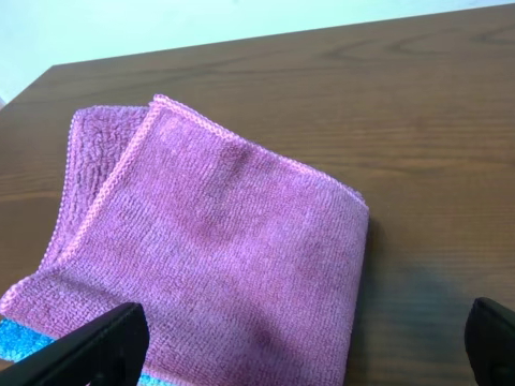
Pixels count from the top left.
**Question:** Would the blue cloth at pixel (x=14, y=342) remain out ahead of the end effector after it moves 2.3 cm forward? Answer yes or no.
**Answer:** Yes.

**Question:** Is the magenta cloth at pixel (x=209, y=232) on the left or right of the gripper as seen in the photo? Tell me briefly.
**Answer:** Left, I think.

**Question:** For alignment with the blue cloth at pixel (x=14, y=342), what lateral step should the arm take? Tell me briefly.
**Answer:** 13.9 cm to the left, more or less.

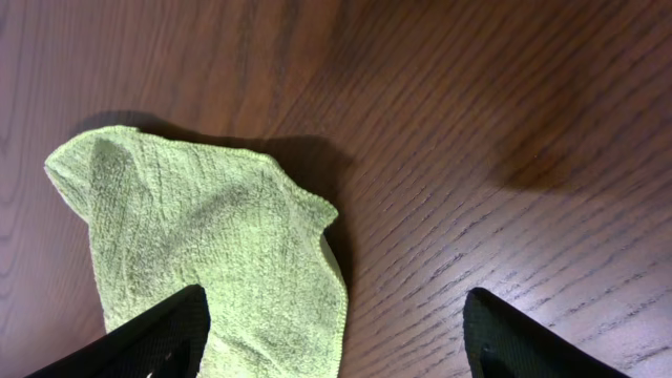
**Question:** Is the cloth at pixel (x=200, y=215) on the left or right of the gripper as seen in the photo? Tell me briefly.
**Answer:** Left, I think.

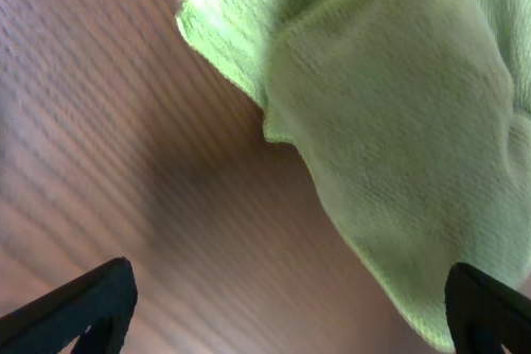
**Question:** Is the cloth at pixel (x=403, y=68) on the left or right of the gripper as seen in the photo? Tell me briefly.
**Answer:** Right, I think.

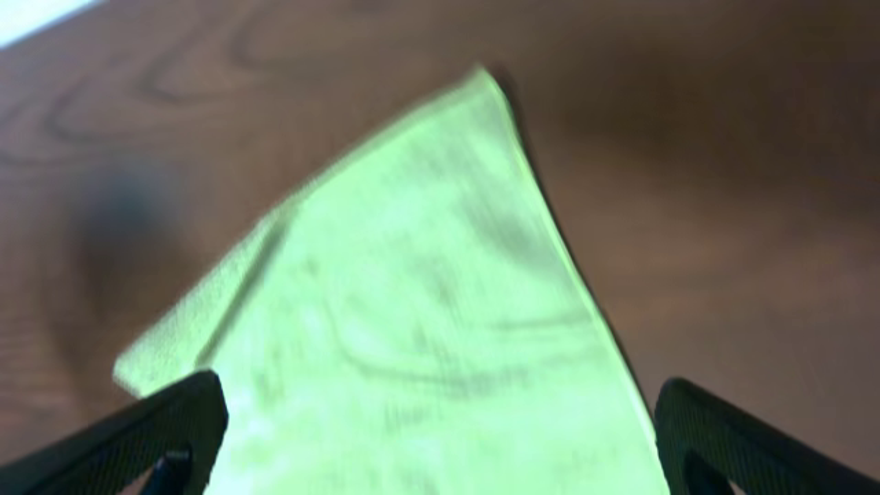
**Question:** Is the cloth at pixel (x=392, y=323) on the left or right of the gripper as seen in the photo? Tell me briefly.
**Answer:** Left, I think.

